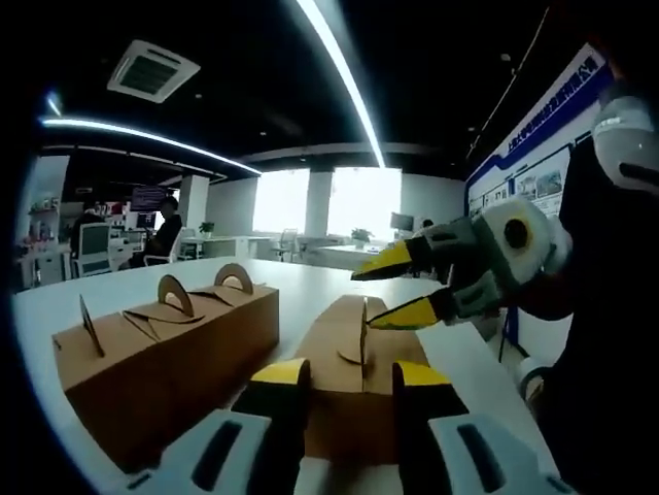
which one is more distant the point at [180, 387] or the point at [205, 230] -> the point at [205, 230]
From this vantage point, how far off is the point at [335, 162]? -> 4.74m
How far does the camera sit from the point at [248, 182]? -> 5.28m
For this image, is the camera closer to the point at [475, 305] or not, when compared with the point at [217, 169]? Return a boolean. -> true
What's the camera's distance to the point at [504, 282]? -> 0.16m
